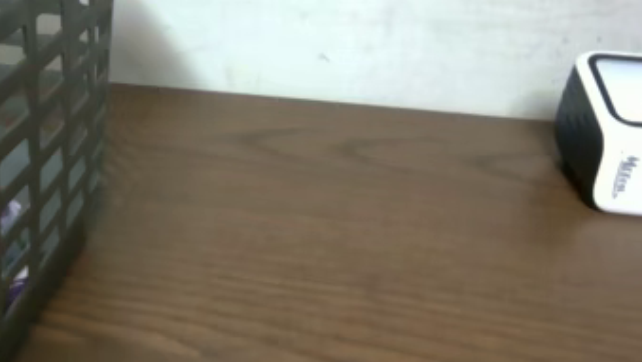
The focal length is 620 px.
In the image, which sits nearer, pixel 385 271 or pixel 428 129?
pixel 385 271

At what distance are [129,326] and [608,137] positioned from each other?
0.352 meters

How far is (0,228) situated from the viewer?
0.804ft

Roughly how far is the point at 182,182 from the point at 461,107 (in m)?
0.295

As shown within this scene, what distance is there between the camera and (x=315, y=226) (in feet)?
1.398

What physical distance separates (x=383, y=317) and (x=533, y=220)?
0.166 meters

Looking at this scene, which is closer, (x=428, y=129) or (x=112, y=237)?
(x=112, y=237)

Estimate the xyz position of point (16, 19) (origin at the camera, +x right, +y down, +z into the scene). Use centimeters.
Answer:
(-11.3, -6.0, 21.5)

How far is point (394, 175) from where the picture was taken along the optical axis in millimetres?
500

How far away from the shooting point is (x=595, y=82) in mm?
502

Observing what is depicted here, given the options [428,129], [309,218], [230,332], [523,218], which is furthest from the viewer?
[428,129]

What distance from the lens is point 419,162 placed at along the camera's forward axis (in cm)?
52.3

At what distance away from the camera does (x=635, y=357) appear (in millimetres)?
360

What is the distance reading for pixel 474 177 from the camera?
515 mm

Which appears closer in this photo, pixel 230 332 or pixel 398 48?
pixel 230 332

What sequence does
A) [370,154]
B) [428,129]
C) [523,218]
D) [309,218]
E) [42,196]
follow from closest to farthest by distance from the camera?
[42,196]
[309,218]
[523,218]
[370,154]
[428,129]

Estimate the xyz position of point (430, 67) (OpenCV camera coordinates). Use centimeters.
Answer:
(9.8, -10.5, 59.5)

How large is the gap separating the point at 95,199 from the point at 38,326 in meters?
0.100

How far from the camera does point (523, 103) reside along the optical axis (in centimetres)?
62.0

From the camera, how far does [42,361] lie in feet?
0.958

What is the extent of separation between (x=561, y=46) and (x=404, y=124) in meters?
0.154

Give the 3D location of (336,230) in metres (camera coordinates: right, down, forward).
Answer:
(0.009, 0.034, 0.425)
